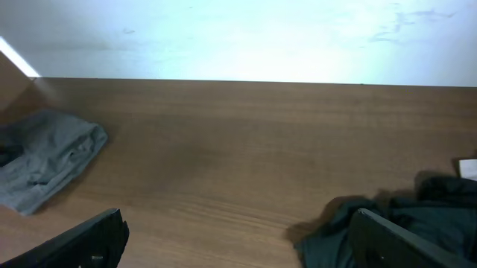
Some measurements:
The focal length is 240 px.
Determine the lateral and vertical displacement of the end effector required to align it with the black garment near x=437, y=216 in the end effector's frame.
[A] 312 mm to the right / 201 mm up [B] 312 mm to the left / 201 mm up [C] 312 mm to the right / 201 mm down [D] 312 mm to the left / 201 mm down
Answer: [C]
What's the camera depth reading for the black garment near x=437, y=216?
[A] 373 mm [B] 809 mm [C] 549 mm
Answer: [A]
